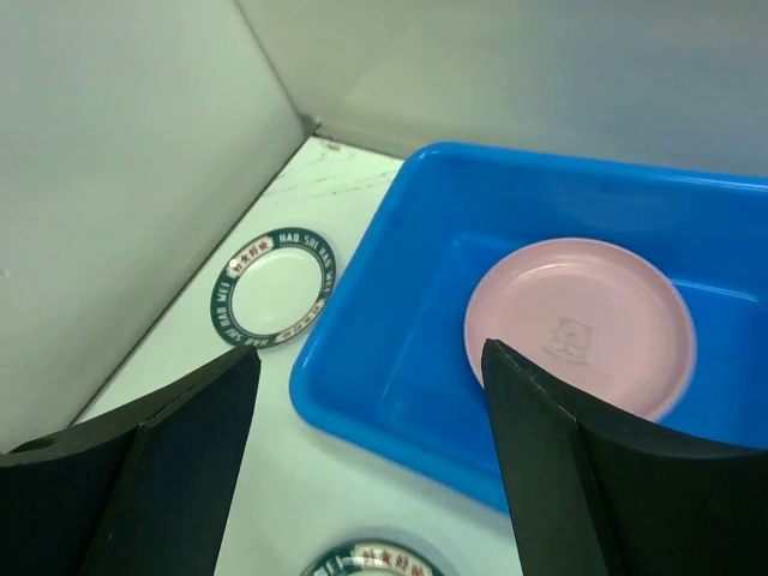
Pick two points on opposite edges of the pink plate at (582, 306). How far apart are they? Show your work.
Real span ≈ 19.8 cm
Opposite edges: (473, 296), (695, 346)
Apparent span = √((695 − 473)² + (346 − 296)²) = 228 px
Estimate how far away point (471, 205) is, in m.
0.520
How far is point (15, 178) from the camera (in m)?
0.532
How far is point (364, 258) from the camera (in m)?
0.446
